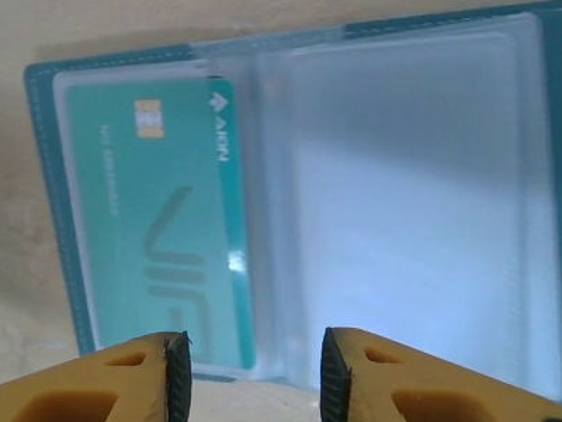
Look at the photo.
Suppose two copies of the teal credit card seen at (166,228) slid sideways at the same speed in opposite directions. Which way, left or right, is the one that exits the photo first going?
Left
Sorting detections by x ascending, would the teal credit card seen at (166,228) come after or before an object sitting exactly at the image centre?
Before
